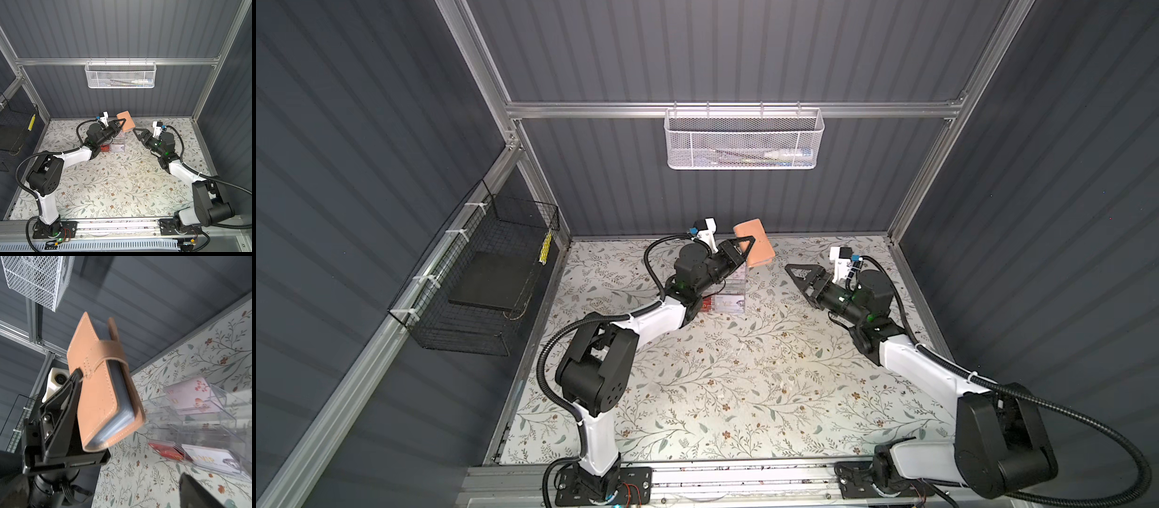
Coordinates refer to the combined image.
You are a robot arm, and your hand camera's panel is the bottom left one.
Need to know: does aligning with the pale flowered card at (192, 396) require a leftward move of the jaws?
no
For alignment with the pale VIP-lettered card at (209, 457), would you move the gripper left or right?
right
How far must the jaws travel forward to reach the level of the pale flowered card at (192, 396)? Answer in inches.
6.7 in
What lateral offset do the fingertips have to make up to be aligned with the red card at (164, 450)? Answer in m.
right by 0.133 m
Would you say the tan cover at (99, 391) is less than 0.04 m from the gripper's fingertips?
no
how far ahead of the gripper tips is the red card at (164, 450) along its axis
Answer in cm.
20.6 cm
